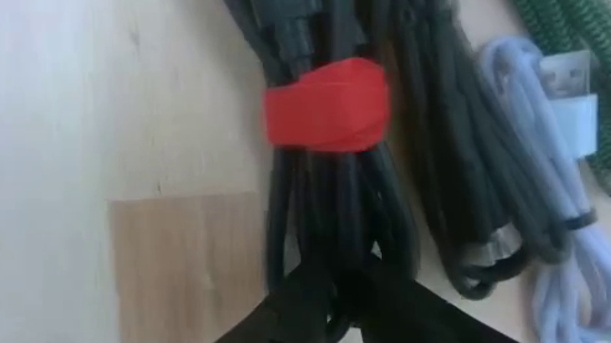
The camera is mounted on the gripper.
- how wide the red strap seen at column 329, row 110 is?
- 1.9 cm
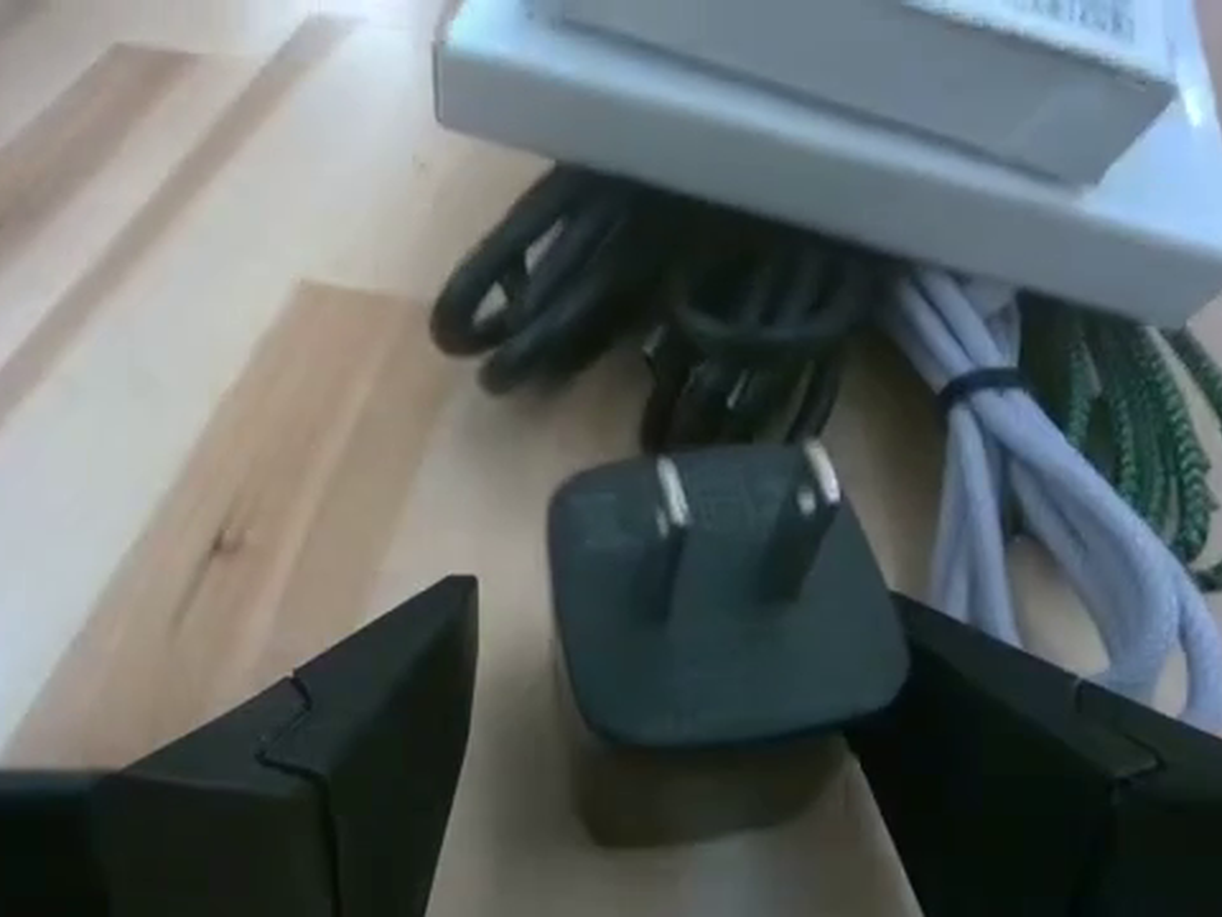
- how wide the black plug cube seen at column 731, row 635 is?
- 3.2 cm
